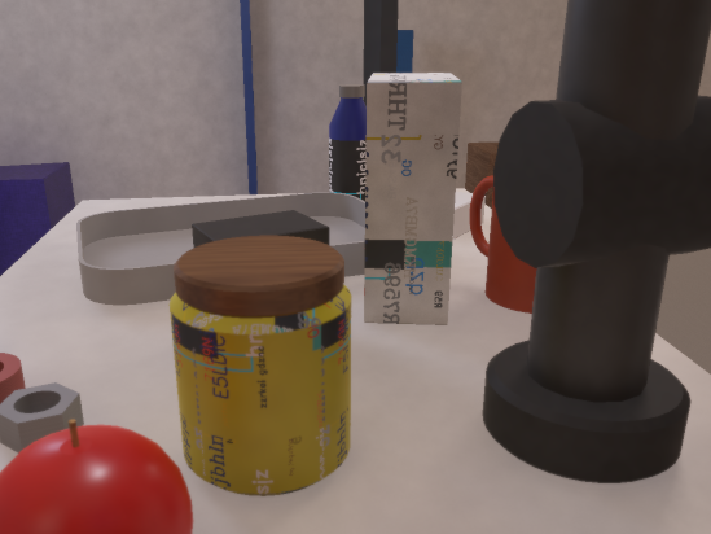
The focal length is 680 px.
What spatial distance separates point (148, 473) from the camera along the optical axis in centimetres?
23.4

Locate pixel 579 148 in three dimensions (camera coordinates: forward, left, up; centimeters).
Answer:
(29.0, -9.2, 4.9)

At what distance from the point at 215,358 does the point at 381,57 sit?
1.44 metres

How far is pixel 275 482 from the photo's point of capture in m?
0.31

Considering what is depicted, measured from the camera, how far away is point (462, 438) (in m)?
0.37

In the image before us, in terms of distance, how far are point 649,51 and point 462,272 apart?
35.5 centimetres

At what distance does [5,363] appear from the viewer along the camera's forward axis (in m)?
0.41

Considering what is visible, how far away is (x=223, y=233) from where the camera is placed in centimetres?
44.0

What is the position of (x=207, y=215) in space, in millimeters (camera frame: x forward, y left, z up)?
(761, 168, 58)

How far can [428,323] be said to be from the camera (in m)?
0.52

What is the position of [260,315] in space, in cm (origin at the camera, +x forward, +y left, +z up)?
(28.8, 4.1, -2.1)

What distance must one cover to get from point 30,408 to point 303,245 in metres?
0.18

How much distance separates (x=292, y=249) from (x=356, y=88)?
503mm

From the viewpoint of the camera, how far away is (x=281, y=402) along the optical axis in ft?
0.98

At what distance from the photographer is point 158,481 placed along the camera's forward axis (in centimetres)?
23.5

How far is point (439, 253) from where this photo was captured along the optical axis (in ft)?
1.63
